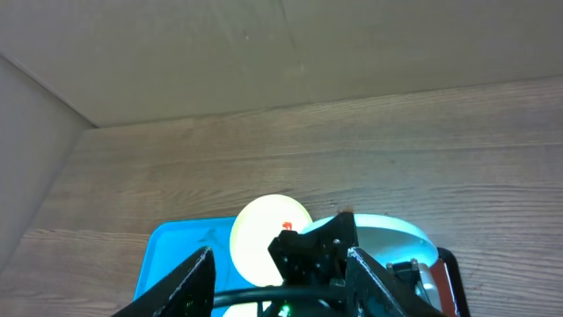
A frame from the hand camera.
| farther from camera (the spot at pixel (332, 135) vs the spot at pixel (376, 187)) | the spot at pixel (332, 135) |
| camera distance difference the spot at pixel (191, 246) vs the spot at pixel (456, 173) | 99 mm |
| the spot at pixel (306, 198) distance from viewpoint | 642 mm |
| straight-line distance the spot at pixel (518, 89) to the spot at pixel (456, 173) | 253 mm |
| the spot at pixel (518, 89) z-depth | 618 mm |
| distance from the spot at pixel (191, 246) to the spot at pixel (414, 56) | 660 mm |
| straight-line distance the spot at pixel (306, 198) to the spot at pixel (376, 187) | 151 mm |
